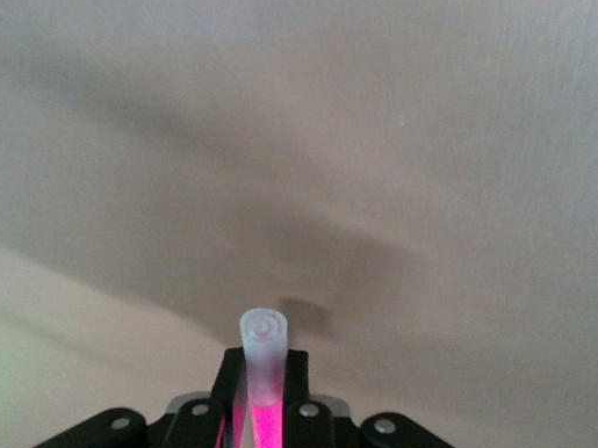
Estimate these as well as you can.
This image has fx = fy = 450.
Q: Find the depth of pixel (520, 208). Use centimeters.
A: around 12.6 centimeters
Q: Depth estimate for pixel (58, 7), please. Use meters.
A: around 0.123 meters
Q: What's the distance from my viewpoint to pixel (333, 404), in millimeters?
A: around 148 millimeters
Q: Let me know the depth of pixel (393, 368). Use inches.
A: around 6.7 inches
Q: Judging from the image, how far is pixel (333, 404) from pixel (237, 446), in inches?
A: around 1.3 inches
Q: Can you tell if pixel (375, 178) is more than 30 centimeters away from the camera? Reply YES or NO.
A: NO
